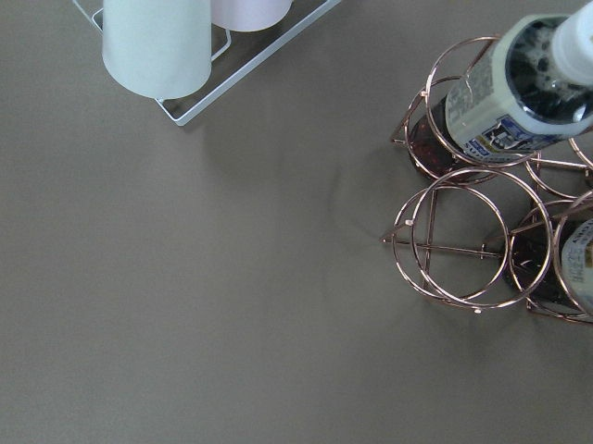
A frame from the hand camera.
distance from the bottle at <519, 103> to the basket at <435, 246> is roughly 187 millimeters
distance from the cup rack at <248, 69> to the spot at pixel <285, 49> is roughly 39 millimeters
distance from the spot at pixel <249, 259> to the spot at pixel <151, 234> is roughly 89 millimeters
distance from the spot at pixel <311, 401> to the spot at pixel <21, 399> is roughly 243 millimeters
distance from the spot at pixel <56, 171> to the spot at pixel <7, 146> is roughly 52 millimeters
